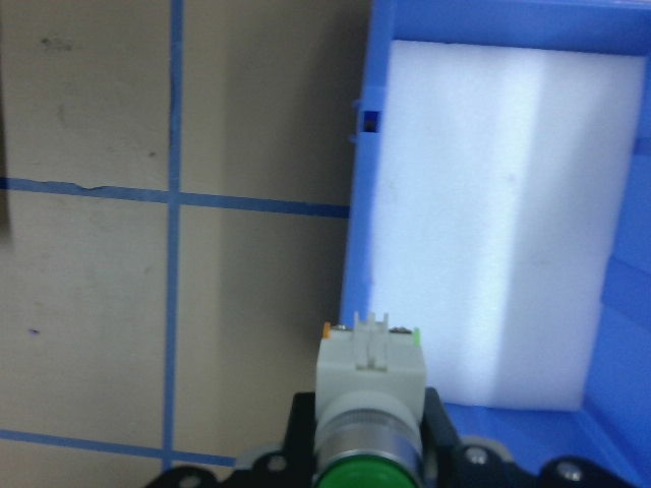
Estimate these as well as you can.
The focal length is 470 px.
Query: How far off is the button at (x=367, y=398) from whoever took this picture? Tell me briefly.
Result: 13.5 cm from the camera.
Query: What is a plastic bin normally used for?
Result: It is used for holding or storing things.
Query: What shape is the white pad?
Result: The white pad is rectangular.
Query: Which object, the surface at (x=336, y=145) or the surface at (x=352, y=251), has more distance to the camera? Tell me briefly.
Result: Farther: the surface at (x=336, y=145)
Query: Looking at this photo, what's the depth of the surface at (x=17, y=162)? Tell me briefly.
Result: 38.6 cm or so.
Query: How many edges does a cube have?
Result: Twelve edges
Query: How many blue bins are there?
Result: There is one blue bin.
